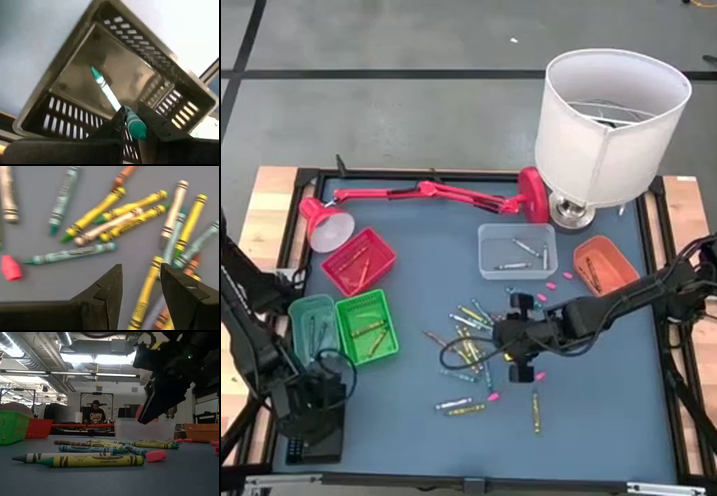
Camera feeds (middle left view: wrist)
Measured left/right from the fingertips, the pink stub at (11, 267) sits 117 millimeters left.
Along the gripper's pointing direction, the pink stub at (11, 267) lies ahead of the fingertips by 25 millimeters.
